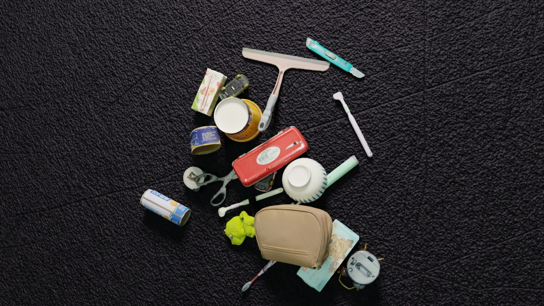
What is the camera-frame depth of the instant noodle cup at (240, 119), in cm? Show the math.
Edge pixels: (213, 115), (262, 115)
Real size parallel to the image plane ≈ 12.9 cm
Size in the image = 262 - 213 = 49 px
Focal length ≈ 390 px
Distance from the camera = focal length · real size / size in the image = 390 · 12.9 / 49 = 102.7 cm
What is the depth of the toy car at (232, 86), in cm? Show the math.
Edge pixels: (221, 99), (246, 77)
Real size parallel to the image plane ≈ 9.4 cm
Size in the image = √((246 - 221)² + (99 - 77)²) = 33 px
Distance from the camera = focal length · real size / size in the image = 390 · 9.4 / 33 = 111.1 cm
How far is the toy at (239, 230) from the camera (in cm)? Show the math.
Edge pixels: (226, 236), (254, 217)
Real size parallel to the image plane ≈ 8.8 cm
Size in the image = √((254 - 226)² + (236 - 217)²) = 34 px
Distance from the camera = focal length · real size / size in the image = 390 · 8.8 / 34 = 100.9 cm
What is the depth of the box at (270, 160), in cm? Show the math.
Edge pixels: (237, 177), (303, 136)
Real size parallel to the image plane ≈ 20.2 cm
Size in the image = √((303 - 237)² + (177 - 136)²) = 78 px
Distance from the camera = focal length · real size / size in the image = 390 · 20.2 / 78 = 101.0 cm
